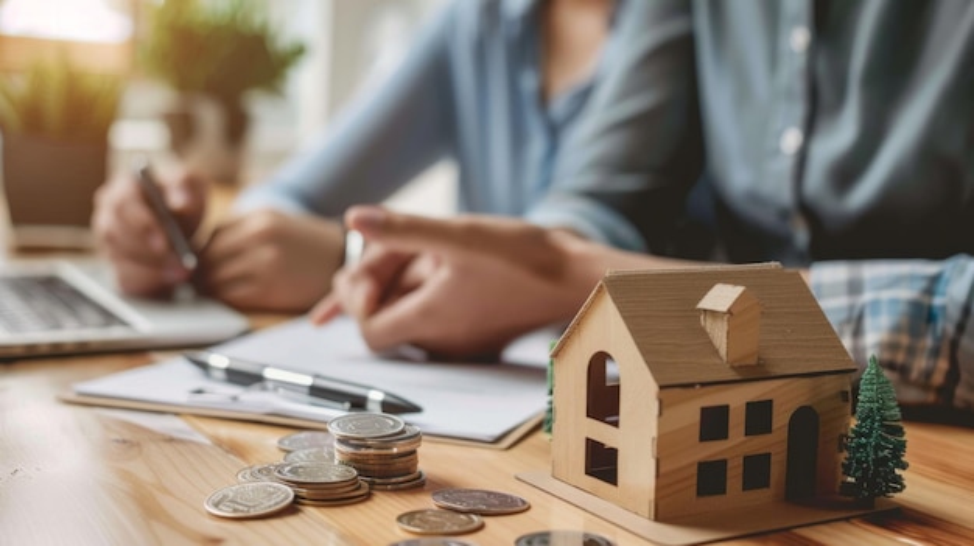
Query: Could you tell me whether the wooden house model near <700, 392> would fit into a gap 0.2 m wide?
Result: yep
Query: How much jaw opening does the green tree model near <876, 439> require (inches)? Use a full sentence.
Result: Width-wise, the green tree model near <876, 439> comes in at 0.7 in.
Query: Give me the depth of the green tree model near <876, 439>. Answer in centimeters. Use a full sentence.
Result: In camera coordinates, the green tree model near <876, 439> has a depth of 53.0 cm.
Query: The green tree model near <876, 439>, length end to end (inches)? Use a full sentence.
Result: The true length of the green tree model near <876, 439>, not its pixel size, is 1.8 in.
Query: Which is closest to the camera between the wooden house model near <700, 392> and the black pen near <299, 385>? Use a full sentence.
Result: In the comparison between the wooden house model near <700, 392> and the black pen near <299, 385>, the closer to the camera is the wooden house model.
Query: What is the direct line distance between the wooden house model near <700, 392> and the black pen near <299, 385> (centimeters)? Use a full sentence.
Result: The direct distance between the wooden house model near <700, 392> and the black pen near <299, 385> works out to 20.1 cm.
